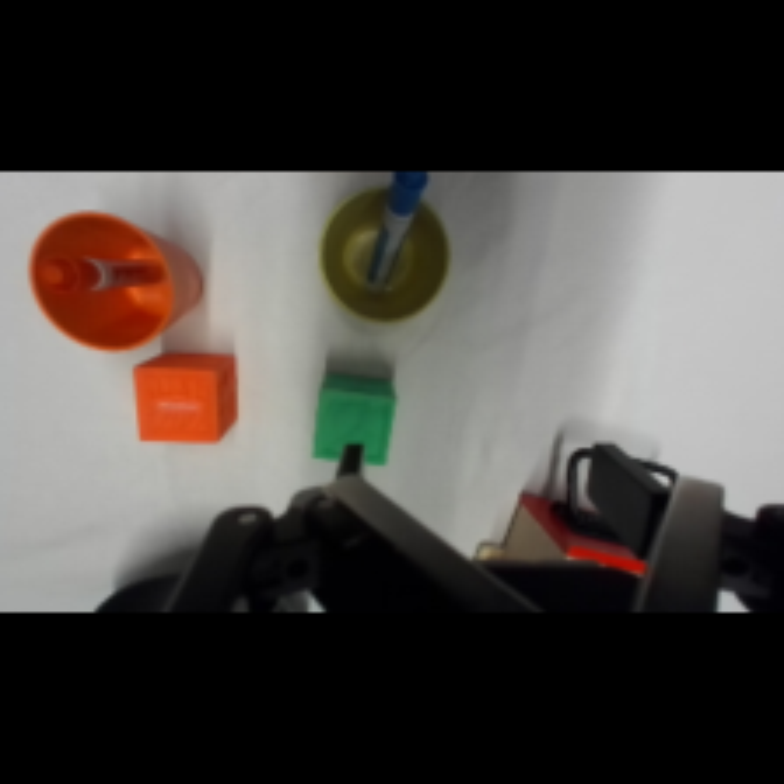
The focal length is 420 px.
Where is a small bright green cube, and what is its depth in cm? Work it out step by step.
Position in the image: (355, 411)
Edge pixels: (316, 414), (389, 423)
Apparent size = sqrt((389 - 316)**2 + (423 - 414)**2) = 74 px
Real size ~ 5.4 cm
Depth = focal length * real size / apparent size = 420 * 5.4 / 74 = 30.6 cm
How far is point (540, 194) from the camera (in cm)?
33.3
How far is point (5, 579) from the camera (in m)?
0.385
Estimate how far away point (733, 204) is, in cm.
34.7
